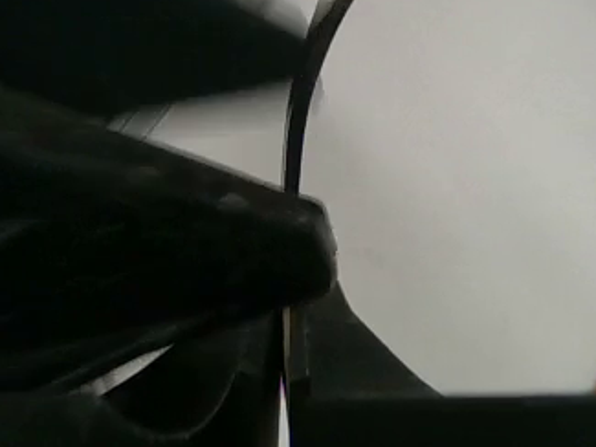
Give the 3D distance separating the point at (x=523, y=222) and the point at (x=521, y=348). approximately 2.5 inches
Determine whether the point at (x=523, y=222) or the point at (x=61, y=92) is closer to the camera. the point at (x=61, y=92)
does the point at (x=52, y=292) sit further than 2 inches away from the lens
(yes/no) yes
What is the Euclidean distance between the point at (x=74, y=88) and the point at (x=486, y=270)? approximately 11.1 inches
